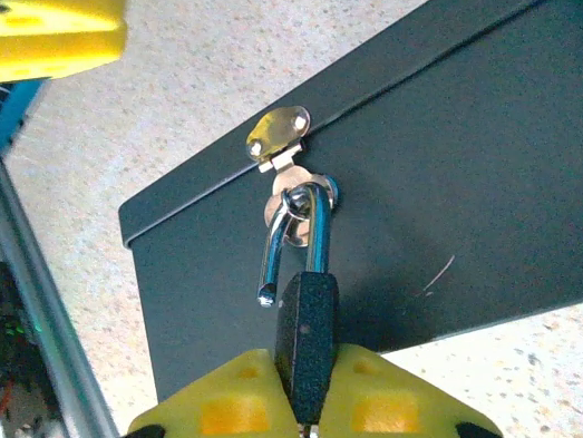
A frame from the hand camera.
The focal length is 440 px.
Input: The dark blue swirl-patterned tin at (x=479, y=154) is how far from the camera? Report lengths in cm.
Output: 10.0 centimetres
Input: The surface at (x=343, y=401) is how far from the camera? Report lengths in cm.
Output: 7.0 centimetres
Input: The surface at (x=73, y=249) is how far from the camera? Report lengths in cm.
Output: 41.6 centimetres
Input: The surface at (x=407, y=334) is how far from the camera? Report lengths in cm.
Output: 10.6 centimetres
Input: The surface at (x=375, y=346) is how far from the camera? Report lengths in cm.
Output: 11.0 centimetres
